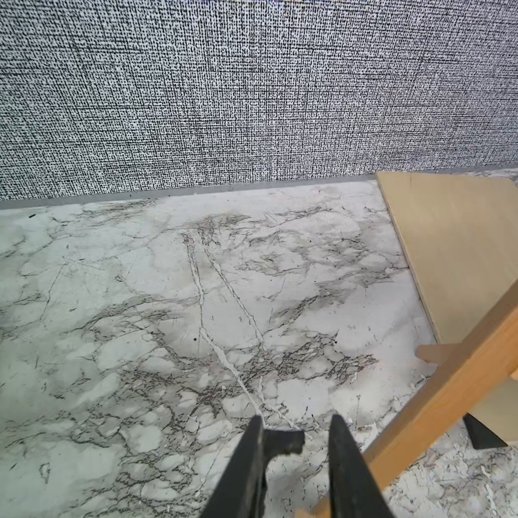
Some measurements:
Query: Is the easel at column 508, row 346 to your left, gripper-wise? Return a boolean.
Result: False
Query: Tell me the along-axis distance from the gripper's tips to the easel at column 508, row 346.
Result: 3.1 cm
